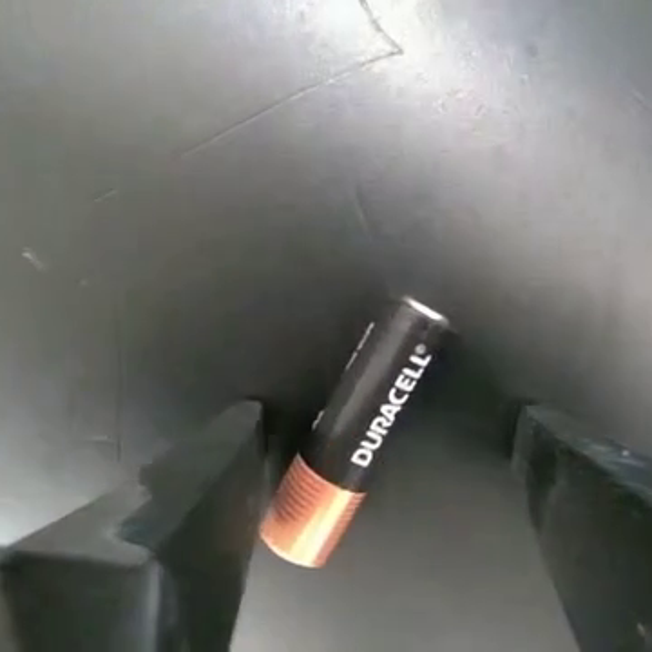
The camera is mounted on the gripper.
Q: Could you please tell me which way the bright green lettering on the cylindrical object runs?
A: The lettering is actually white, not green, and it runs along the object's length, rising toward the upper right.
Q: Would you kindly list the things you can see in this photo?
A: A Duracell battery, two dark gripper fingers and a grey surface with some scratches or marks are in view.
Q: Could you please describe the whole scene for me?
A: A single black and copper-coloured Duracell battery lies at a slant on a smooth grey surface marked with a few thin lines. Two dark gripper fingers reach in from the lower left and lower right, with the battery lying largely between them. Bright light reflects off the surface near the top of the view.
